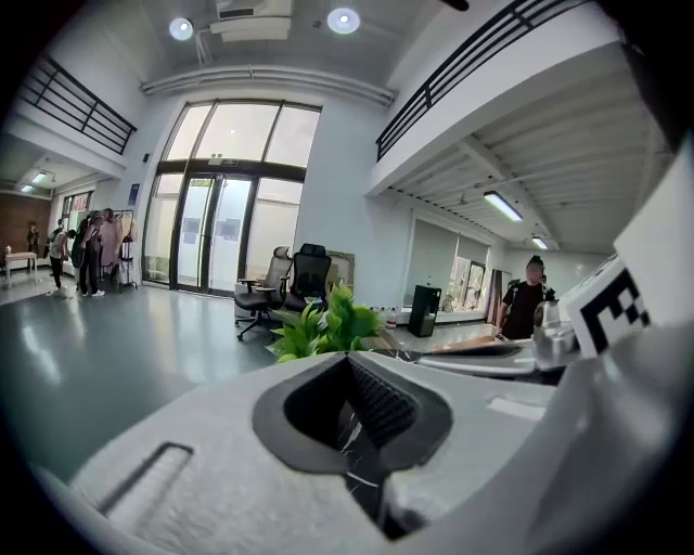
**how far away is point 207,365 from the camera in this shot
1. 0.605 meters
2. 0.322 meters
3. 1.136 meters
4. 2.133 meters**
3.

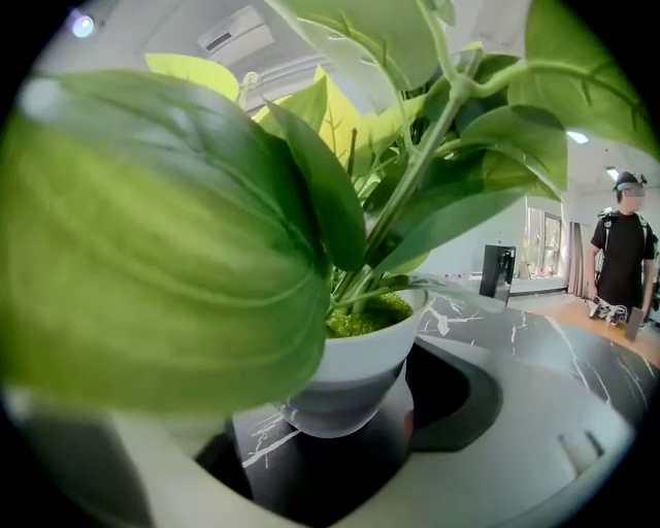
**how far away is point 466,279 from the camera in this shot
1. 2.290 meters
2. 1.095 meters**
1.

